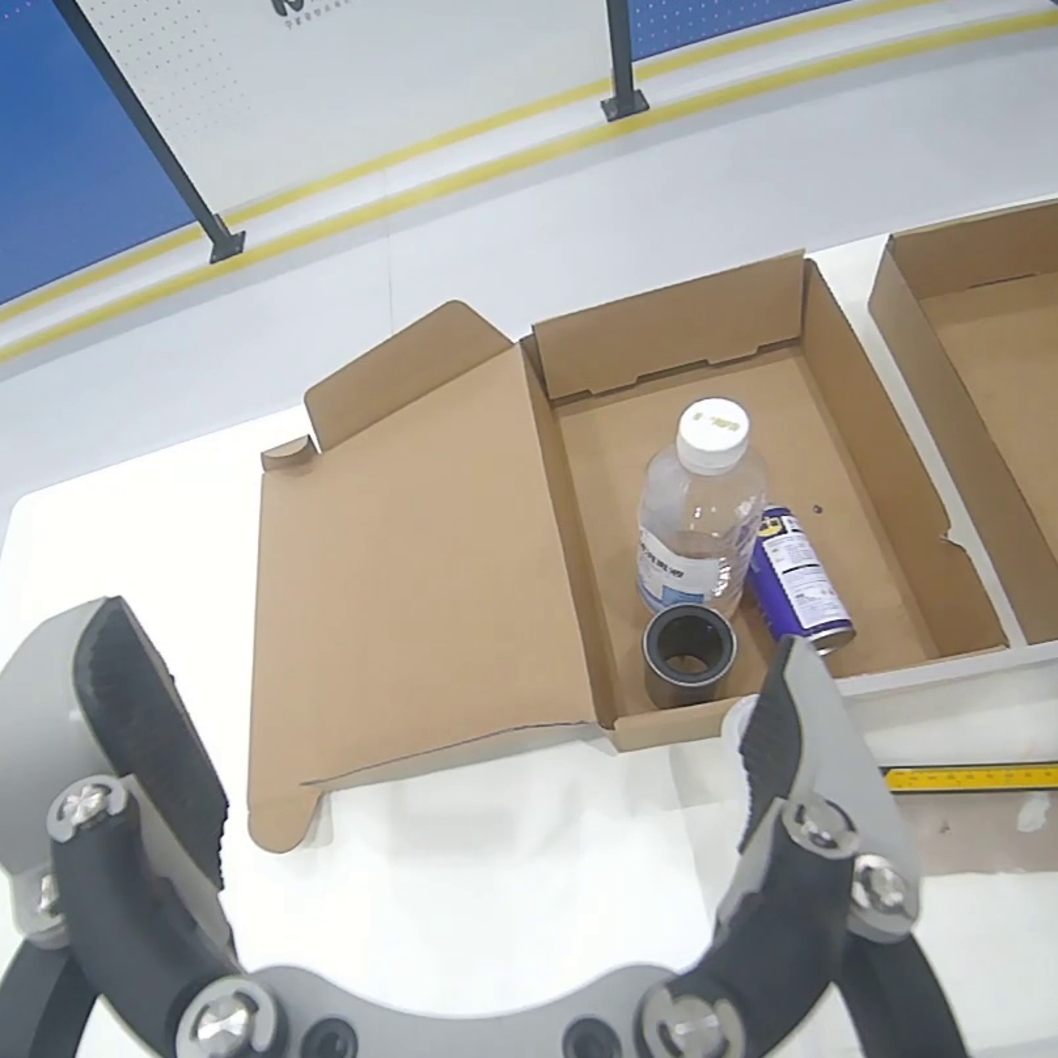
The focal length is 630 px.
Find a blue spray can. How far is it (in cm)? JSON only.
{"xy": [800, 575], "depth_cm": 37.4}
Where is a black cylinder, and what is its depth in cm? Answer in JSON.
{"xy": [694, 655], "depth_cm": 36.9}
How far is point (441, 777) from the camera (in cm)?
43.3
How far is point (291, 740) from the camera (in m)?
0.462
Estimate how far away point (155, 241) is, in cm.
233.7
